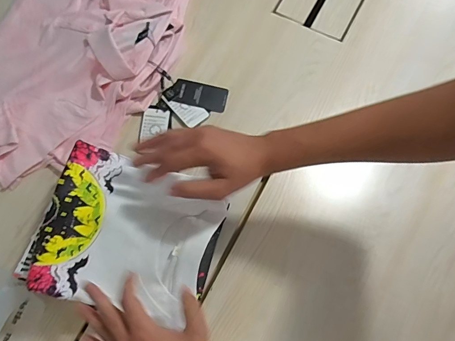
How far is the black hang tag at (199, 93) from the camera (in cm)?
66.1
